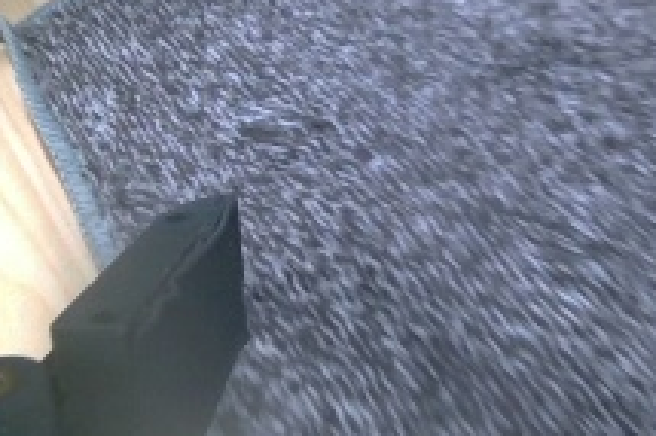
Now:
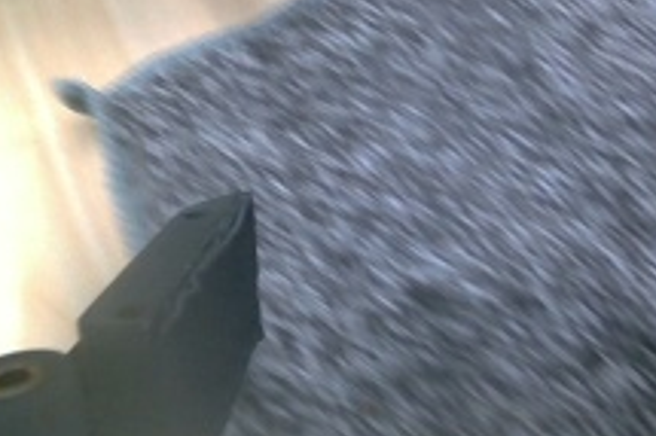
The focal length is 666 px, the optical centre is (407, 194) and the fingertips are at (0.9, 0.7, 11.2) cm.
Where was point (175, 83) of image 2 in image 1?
[69, 15]
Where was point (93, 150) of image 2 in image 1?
[7, 67]
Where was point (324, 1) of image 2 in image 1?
out of view
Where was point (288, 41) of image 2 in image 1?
out of view
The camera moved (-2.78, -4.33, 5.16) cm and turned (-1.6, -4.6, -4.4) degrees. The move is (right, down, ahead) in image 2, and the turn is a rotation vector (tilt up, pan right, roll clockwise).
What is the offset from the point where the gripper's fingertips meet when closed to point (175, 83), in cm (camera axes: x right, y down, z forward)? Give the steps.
In image 1: (69, 15)
Lens distortion: small
Corrected for the turn = (69, 15) rotated by (1.6, 4.6, 4.4) degrees = (146, -21)
Shift in y = -21 - 83 = -104 px
Pixels from centre = -21 - 194 = -215 px
Depth = (focal length · move down - pixels from centre · move ahead) / shift = (666 · (-4.33) - (-215) · 5.16) / (-104) = (-2883.78 - (-1109.4)) / (-104) = -1774.38 / (-104) = 17.1 cm
Right of the camera = (x - centre x) · depth / focal length = (175 - 407) · 17.1 / 666 = -6.0 cm
Down from the camera = (y - centre y) · depth / focal length = (83 - 194) · 17.1 / 666 = -2.9 cm
Offset = (right, down, depth) - fingertips = (-6.0, -2.9, 17.1) - (0.9, 0.7, 11.2) = (-6.9, -3.6, 5.9) cm
Between the fingers? no
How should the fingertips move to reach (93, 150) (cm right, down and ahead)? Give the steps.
In image 1: (7, 67)
Lens distortion: small
Corrected for the turn = (7, 67) rotated by (1.6, 4.6, 4.4) degrees = (85, 26)
Shift in y = 26 - 150 = -124 px
Pixels from centre = 26 - 194 = -168 px
Depth = (focal length · move down - pixels from centre · move ahead) / shift = (666 · (-4.33) - (-168) · 5.16) / (-124) = (-2883.78 - (-866.88)) / (-124) = -2016.9 / (-124) = 16.3 cm
Right of the camera = (x - centre x) · depth / focal length = (93 - 407) · 16.3 / 666 = -7.7 cm
Down from the camera = (y - centre y) · depth / focal length = (150 - 194) · 16.3 / 666 = -1.1 cm
Offset = (right, down, depth) - fingertips = (-7.7, -1.1, 16.3) - (0.9, 0.7, 11.2) = (-8.6, -1.8, 5.1) cm
Between the fingers? no
